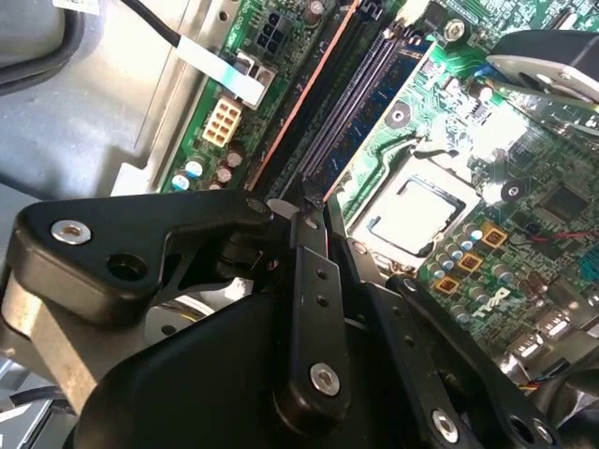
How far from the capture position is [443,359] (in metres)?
0.10

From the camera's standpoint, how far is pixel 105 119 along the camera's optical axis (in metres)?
0.18

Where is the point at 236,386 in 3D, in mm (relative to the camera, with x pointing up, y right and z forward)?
(-28, -11, 63)

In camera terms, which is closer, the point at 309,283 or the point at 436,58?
the point at 309,283

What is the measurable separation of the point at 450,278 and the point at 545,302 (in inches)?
2.82

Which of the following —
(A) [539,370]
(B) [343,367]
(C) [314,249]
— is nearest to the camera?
(B) [343,367]

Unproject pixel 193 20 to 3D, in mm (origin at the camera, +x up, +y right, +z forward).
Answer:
(89, -46, 161)

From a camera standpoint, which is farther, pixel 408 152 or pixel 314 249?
pixel 408 152

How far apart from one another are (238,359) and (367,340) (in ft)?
0.11

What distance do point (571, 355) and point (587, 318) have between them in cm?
2.6

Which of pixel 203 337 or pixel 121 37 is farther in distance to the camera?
pixel 121 37

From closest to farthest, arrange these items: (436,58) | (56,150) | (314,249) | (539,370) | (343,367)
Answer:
1. (343,367)
2. (314,249)
3. (436,58)
4. (56,150)
5. (539,370)

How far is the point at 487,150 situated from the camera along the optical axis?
0.18 m

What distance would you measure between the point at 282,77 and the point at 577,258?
19.4 cm

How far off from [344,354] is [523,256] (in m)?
0.18

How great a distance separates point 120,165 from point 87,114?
28mm

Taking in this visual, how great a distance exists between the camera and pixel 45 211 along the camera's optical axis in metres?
0.07

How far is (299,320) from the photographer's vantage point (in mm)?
74

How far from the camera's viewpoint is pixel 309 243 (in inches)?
4.38

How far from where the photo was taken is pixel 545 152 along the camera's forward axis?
0.585 feet

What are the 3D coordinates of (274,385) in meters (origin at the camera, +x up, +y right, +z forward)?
(-0.028, -0.004, 0.065)

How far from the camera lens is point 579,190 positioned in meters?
0.19

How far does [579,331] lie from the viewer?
200 millimetres
